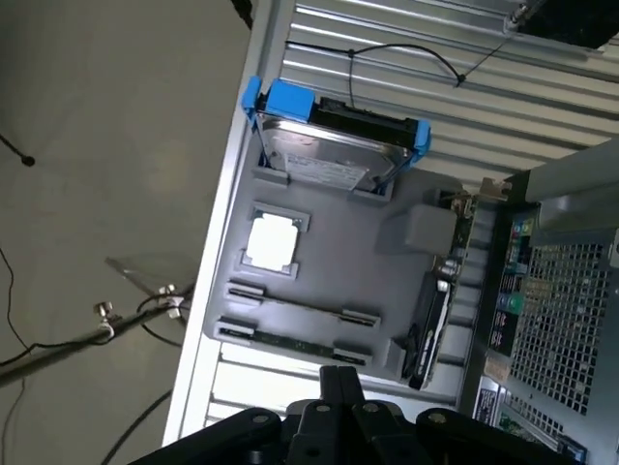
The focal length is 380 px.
Depth estimate for the surface at column 320, row 69, please. Measure in millimeters. A rough figure will do. Number only.
388
Distance, the surface at column 232, row 299 to the surface at column 320, row 69 (millimeters)? A rough figure will do. Number only.
248
Is the camera more than 200 millimeters away from the surface at column 527, row 314?
yep
Does the surface at column 117, row 307 fall at a range of less than 700 millimeters from the camera?
nope
